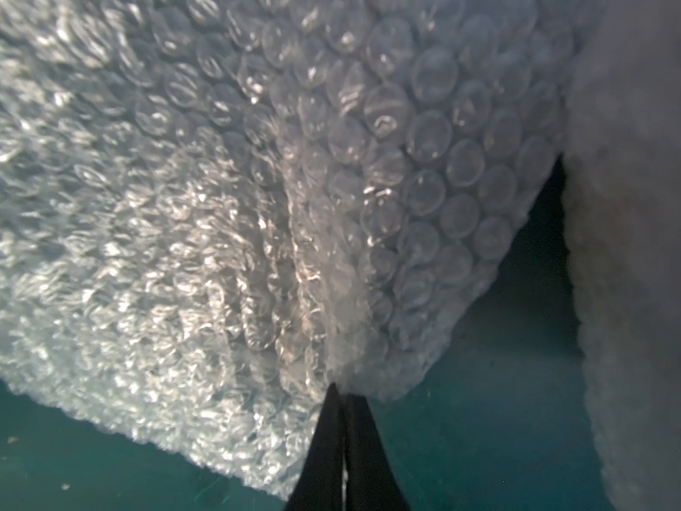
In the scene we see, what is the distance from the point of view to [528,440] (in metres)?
0.118

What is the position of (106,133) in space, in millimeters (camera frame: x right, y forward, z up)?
(-60, 72, 29)

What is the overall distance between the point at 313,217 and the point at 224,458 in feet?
0.328

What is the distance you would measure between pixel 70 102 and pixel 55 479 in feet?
0.487

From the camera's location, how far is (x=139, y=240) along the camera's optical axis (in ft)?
0.268

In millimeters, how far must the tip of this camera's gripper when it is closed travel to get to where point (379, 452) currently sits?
26

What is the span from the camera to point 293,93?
7.0 cm

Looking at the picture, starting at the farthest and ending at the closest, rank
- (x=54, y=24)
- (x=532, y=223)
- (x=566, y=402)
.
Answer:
(x=566, y=402)
(x=532, y=223)
(x=54, y=24)

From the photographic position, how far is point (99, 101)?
0.069m

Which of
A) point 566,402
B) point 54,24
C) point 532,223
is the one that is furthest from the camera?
point 566,402

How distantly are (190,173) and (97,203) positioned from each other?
0.091ft

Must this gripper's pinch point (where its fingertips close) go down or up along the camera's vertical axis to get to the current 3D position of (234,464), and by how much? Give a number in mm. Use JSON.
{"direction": "down", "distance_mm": 30}

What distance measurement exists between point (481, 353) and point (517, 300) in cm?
2.2

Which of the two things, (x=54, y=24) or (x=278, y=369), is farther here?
(x=278, y=369)

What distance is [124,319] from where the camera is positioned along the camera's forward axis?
0.091m

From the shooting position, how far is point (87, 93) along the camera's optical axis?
0.226 ft

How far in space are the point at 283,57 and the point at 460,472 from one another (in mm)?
156

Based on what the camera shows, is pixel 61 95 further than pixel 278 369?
No

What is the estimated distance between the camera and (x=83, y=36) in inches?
2.54

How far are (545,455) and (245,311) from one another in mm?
133

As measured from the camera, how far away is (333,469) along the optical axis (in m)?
0.069

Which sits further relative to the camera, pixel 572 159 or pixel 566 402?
pixel 566 402

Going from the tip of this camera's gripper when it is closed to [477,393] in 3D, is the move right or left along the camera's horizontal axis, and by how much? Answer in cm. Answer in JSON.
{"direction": "right", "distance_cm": 5.2}

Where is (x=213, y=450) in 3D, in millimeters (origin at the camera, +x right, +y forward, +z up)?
(-50, 114, -72)

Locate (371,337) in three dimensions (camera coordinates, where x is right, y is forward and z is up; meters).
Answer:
(0.009, 0.088, -0.023)

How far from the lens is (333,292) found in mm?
88

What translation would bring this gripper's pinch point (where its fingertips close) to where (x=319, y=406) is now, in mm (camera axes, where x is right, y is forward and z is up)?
(-6, 5, -1)
